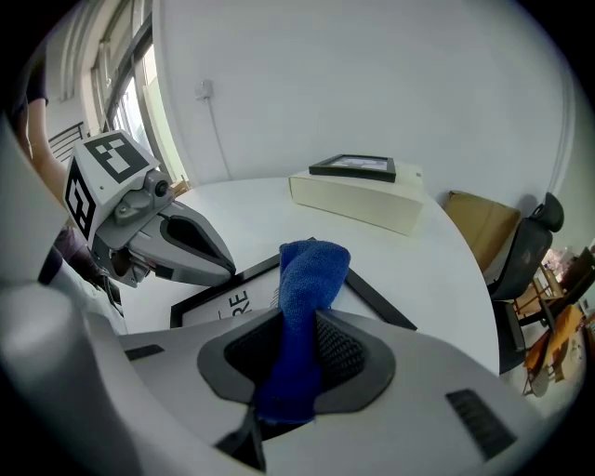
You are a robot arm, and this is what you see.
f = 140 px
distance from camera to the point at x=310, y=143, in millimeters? The picture puts the point at x=310, y=143 at a depth of 471 mm.
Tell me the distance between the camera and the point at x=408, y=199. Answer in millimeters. The range from the camera to the point at x=408, y=199 is 152 mm.
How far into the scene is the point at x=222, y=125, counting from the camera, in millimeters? The point at x=222, y=125 has a depth from the camera of 510 mm.
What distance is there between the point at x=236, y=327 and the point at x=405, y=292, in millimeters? The estimated distance from the point at x=405, y=292 to the point at x=236, y=327 is 155 mm.
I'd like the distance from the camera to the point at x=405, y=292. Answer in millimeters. The camera is separated from the point at x=405, y=292 by 119 mm.
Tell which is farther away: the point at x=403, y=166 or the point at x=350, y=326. Between the point at x=403, y=166 and the point at x=350, y=326, the greater distance from the camera belongs to the point at x=403, y=166.
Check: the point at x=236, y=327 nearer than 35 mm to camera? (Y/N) N
